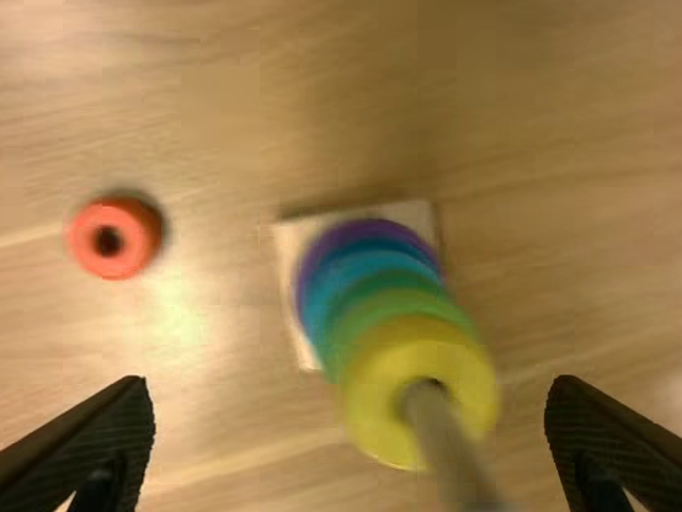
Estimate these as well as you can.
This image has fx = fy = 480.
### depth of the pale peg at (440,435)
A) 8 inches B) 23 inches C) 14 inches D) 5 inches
D) 5 inches

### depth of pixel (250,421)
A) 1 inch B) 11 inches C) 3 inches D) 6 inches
B) 11 inches

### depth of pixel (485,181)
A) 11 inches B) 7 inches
A) 11 inches

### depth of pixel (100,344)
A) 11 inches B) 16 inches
A) 11 inches

